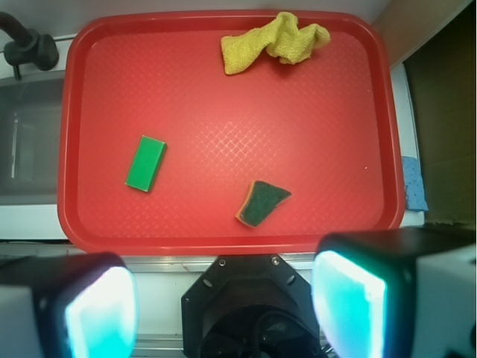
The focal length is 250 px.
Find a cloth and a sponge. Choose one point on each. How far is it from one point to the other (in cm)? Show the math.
Cloth: pixel (274, 42), depth ~ 27.7 cm
Sponge: pixel (261, 203), depth ~ 27.1 cm
Difference in the image plane ~ 18.5 cm
Depth difference = 27.7 - 27.1 = 0.6 cm
Total distance = sqrt(difference in the image plane**2 + depth difference**2) = sqrt(18.5**2 + 0.6**2) = 18.5 cm
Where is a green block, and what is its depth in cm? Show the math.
Pixel: (145, 162)
Edges: (137, 188), (155, 139)
Apparent size = sqrt((155 - 137)**2 + (188 - 139)**2) = 52 px
Physical size ~ 6.1 cm
Depth = focal length * physical size / apparent size = 250 * 6.1 / 52 = 29.3 cm
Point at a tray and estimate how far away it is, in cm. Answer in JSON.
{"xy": [223, 242], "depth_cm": 28.6}
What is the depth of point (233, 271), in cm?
27.3
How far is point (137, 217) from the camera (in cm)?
29.4
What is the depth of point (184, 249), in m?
0.281
